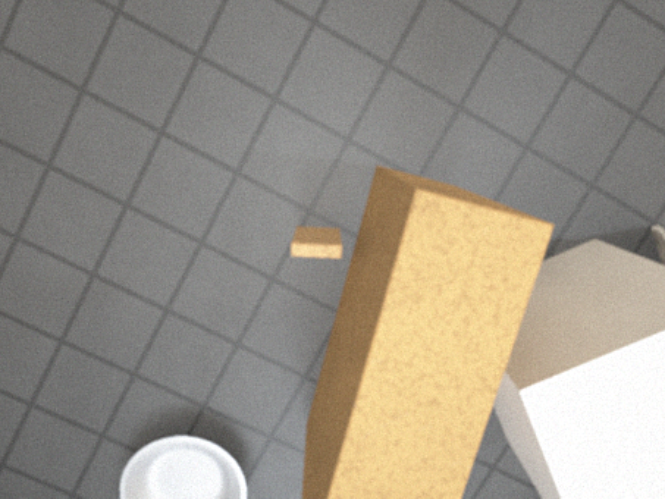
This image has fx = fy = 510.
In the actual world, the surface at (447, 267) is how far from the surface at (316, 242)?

~10.9 cm

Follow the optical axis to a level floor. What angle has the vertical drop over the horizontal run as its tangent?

~77 deg

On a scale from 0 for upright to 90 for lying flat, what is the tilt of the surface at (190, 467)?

~90 deg

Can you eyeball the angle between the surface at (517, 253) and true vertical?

~90 deg

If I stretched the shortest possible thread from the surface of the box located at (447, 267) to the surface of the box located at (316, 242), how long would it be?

~1.1 cm

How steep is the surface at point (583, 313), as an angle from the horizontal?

~90 deg

